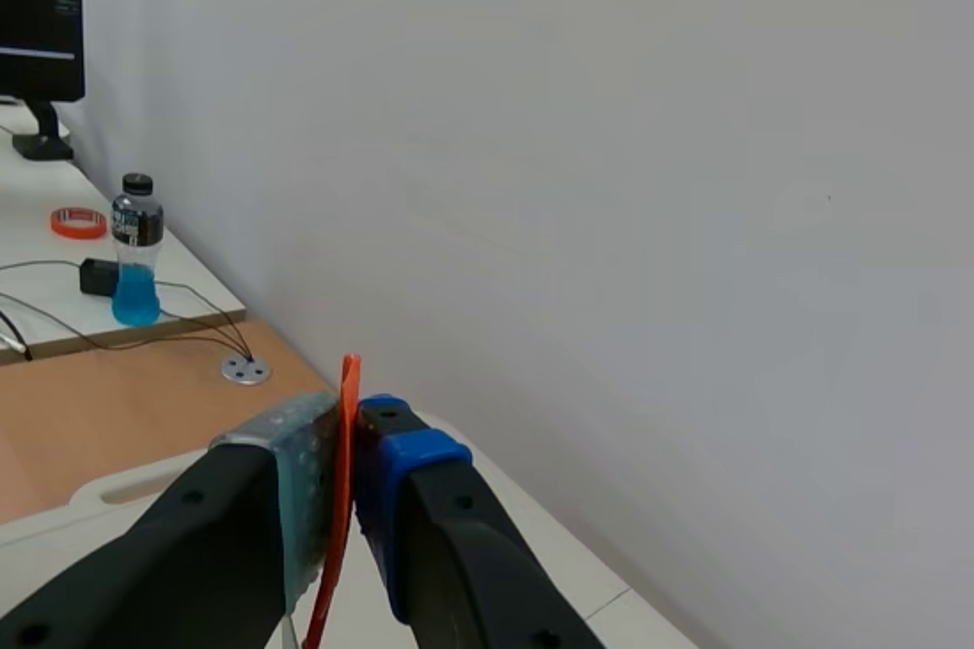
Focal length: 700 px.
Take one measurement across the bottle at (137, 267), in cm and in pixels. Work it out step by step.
Real size ≈ 22.3 cm
Edge pixels: (137, 174), (137, 325)
Size in the image = 325 − 174 = 151 px
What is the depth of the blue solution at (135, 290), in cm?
103.8
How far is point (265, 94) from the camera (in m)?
0.984
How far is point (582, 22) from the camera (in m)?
0.620
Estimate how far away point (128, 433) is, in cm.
87.3
